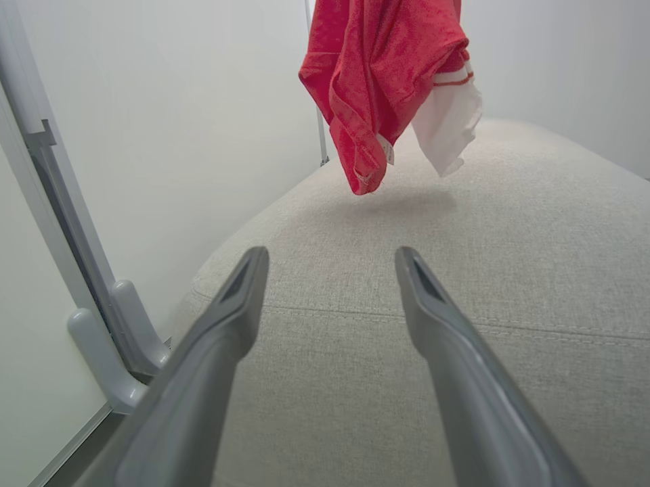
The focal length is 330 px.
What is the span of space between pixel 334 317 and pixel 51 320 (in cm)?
44.4

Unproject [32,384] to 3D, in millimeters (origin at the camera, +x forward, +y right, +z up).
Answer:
(448, -391, -190)

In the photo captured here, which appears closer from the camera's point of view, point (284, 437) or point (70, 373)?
point (284, 437)

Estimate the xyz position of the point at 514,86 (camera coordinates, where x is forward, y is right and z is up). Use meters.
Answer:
(1.185, 0.716, 0.597)

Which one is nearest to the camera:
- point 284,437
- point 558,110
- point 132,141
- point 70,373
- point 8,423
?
point 284,437

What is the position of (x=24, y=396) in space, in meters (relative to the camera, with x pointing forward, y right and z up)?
(0.436, -0.393, -0.201)

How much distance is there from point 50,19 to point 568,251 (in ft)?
2.175

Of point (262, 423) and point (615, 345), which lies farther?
point (262, 423)

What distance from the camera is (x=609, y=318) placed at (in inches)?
8.01

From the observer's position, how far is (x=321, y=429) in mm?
275

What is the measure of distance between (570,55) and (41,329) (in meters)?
1.623

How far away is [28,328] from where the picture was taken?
44.0 centimetres

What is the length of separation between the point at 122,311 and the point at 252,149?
561 millimetres

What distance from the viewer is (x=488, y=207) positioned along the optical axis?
0.320 meters

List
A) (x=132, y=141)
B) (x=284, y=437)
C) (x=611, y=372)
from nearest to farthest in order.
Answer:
(x=611, y=372) → (x=284, y=437) → (x=132, y=141)

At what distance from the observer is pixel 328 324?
10.21 inches

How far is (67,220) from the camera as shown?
0.483m

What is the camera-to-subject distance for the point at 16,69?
1.321 feet

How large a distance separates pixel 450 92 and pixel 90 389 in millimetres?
653

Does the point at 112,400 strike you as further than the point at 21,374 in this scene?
Yes

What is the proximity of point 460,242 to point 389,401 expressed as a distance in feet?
0.462

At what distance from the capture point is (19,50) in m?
0.401

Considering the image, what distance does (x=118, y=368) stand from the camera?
56.1 centimetres
